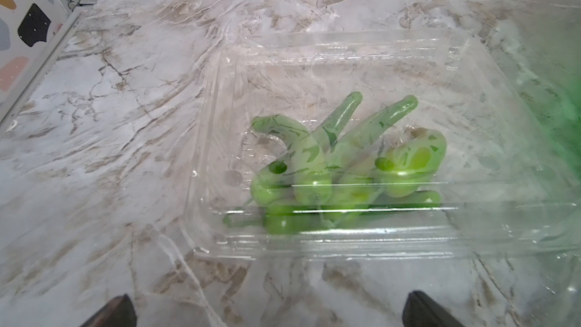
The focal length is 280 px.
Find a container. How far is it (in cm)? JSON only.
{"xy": [489, 201], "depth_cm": 18.4}
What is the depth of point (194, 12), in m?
0.332
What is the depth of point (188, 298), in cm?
15.5
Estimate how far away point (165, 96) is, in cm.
24.9
